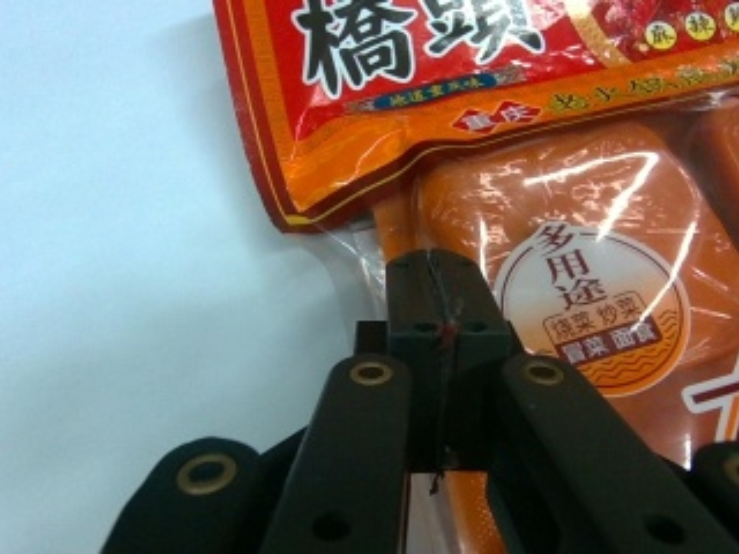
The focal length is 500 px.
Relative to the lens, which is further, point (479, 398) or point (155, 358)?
point (155, 358)

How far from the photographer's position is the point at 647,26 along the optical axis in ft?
0.431

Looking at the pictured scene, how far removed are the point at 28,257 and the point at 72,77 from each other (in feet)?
0.221

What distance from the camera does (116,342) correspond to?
5.47 inches

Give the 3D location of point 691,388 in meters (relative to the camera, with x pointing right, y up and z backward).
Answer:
(0.067, -0.023, -0.101)

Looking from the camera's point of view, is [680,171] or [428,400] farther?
[680,171]

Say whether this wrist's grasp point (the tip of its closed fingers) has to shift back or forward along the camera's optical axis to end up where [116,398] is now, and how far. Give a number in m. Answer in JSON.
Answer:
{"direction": "forward", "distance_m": 0.021}

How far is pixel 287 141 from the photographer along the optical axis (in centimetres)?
11.9

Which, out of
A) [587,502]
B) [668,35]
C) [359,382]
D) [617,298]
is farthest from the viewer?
[668,35]

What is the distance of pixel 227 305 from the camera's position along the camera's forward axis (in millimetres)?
143

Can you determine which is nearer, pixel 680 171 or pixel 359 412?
pixel 359 412

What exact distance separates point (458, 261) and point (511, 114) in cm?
4.3

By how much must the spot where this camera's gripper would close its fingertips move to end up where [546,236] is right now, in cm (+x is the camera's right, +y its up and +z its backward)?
(2.9, 1.6, -0.6)

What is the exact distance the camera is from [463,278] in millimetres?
95

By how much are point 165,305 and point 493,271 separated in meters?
0.091

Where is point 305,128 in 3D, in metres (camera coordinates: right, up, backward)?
(-0.015, 0.036, -0.119)

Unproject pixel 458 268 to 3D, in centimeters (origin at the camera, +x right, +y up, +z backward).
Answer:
(1.8, 0.2, -9.9)

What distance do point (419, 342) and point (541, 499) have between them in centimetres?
2.8

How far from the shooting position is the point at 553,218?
0.120m

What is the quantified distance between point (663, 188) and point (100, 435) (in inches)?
6.20

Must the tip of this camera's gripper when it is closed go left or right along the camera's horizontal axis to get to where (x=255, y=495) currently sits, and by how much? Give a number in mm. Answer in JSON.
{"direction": "left", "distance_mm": 26}

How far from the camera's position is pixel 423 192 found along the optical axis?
0.123 m

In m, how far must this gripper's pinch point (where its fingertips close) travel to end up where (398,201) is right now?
0.029

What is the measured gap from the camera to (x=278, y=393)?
0.133 m

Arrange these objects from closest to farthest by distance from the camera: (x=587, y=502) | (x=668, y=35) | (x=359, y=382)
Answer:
1. (x=587, y=502)
2. (x=359, y=382)
3. (x=668, y=35)

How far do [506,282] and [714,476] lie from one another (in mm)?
61

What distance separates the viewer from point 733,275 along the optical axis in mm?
114
